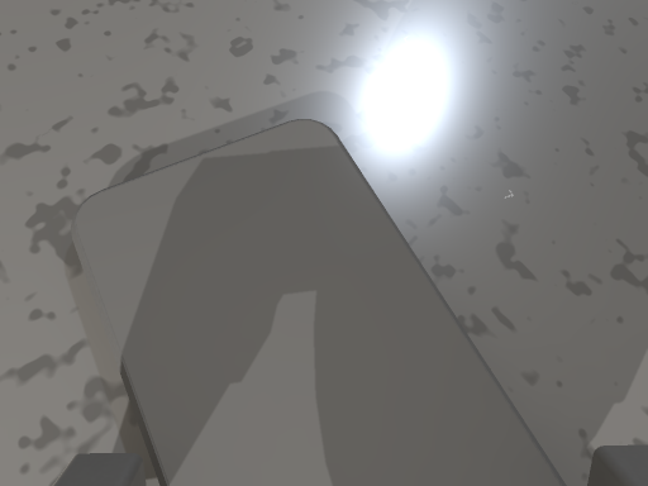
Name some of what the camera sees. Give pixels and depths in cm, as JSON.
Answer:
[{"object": "phone", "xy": [290, 328], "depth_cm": 9.4}]

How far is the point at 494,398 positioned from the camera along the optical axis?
9.2 centimetres

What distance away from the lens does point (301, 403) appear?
0.289 feet

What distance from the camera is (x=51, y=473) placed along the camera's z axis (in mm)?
86

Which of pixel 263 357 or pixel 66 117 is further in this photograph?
pixel 66 117

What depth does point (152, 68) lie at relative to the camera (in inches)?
5.13

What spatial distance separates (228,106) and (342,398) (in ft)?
0.284

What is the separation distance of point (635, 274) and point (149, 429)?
0.407ft

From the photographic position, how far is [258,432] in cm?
8.5

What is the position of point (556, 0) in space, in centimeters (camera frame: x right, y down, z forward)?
(8.5, -8.9, 16.0)

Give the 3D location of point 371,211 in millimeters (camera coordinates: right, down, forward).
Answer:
(12, -8, 108)

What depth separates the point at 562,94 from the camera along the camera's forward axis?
0.141 m

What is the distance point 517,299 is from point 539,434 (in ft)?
0.103

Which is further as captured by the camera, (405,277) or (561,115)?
(561,115)

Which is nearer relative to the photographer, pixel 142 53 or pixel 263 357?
pixel 263 357

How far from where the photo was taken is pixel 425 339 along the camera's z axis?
9.6cm

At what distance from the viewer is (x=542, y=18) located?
0.156 metres

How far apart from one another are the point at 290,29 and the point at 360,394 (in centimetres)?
11.5
